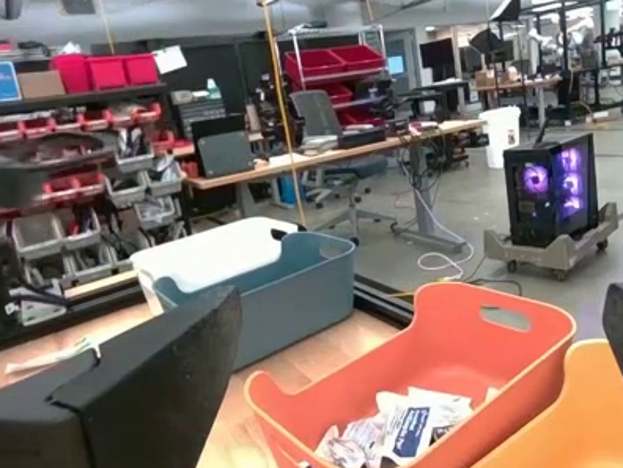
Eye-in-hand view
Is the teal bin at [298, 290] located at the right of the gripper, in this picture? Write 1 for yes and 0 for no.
0

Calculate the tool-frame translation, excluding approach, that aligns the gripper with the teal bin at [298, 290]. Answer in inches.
3.4 in to the left / 7.8 in down.

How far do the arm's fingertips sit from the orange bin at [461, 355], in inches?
13.7 in.

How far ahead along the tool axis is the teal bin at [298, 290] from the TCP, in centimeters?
36.8 cm.

